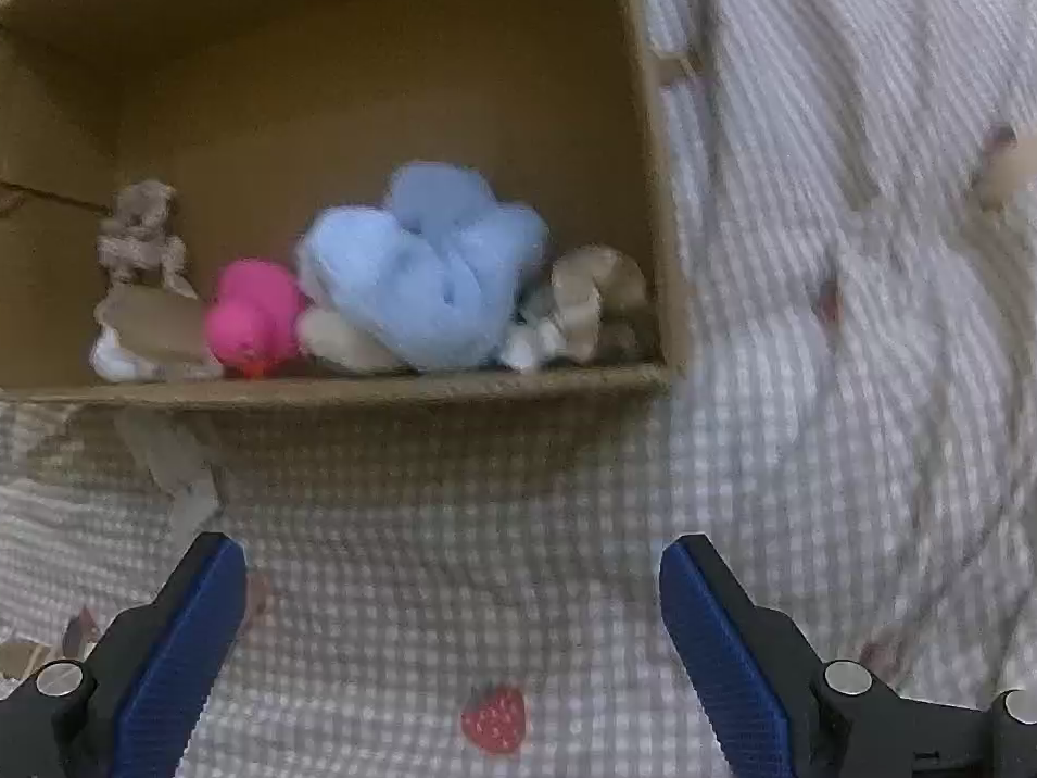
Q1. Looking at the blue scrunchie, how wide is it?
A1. 6.6 centimetres

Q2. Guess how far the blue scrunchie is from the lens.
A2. 19.7 centimetres

